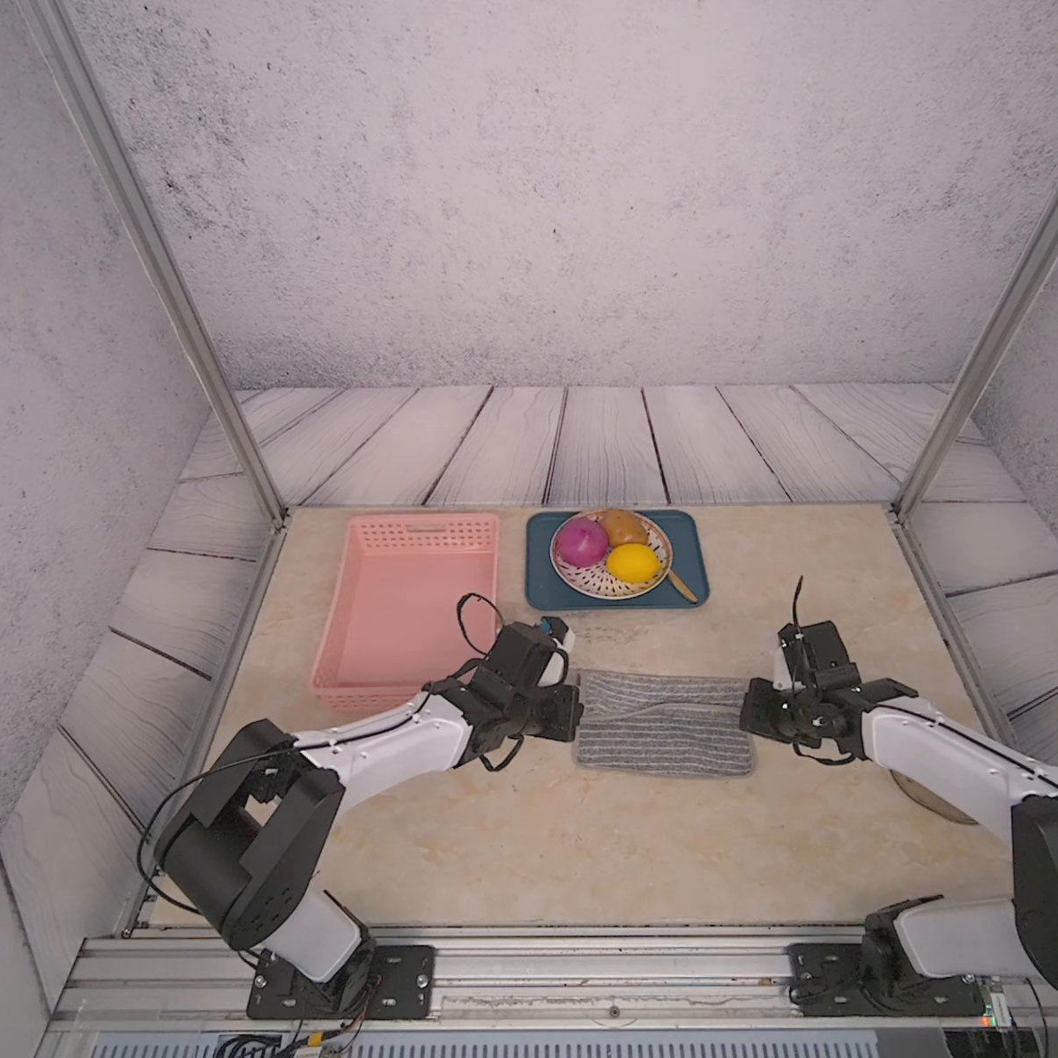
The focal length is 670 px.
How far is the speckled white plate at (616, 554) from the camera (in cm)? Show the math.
Edge pixels: (561, 554), (672, 554)
Real size ≈ 18.7 cm
Apparent size = 672 - 561 = 111 px
Depth = focal length · real size / apparent size = 670 · 18.7 / 111 = 112.9 cm
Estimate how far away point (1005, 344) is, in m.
0.99
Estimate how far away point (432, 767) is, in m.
0.61
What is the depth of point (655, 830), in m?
0.86
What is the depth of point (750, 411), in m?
1.11
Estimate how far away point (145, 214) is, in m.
0.86
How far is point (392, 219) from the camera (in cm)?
88.9
